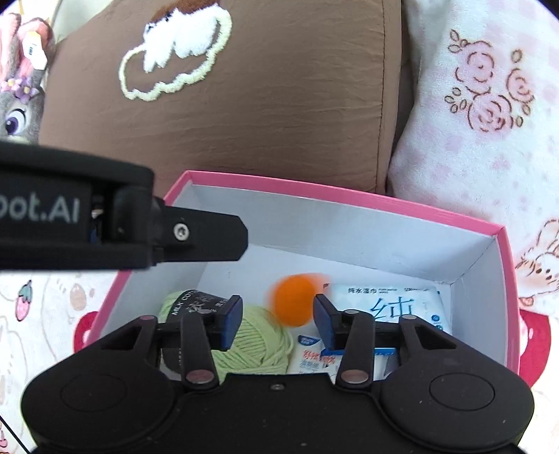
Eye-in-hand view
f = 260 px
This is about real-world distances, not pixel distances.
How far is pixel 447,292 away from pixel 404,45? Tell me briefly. The distance from pixel 447,292 to pixel 404,45 is 24.8 centimeters.
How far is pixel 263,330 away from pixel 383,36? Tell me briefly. The distance from pixel 263,330 to pixel 383,36 is 23.2 centimeters.
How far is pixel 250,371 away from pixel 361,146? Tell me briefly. The distance from pixel 250,371 to pixel 361,146 is 18.8 centimeters.
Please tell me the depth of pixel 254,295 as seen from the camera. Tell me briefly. The range from the camera to pixel 254,295 is 26.4 centimeters.
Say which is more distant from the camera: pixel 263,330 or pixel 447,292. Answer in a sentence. Between pixel 263,330 and pixel 447,292, the more distant from the lens is pixel 447,292.
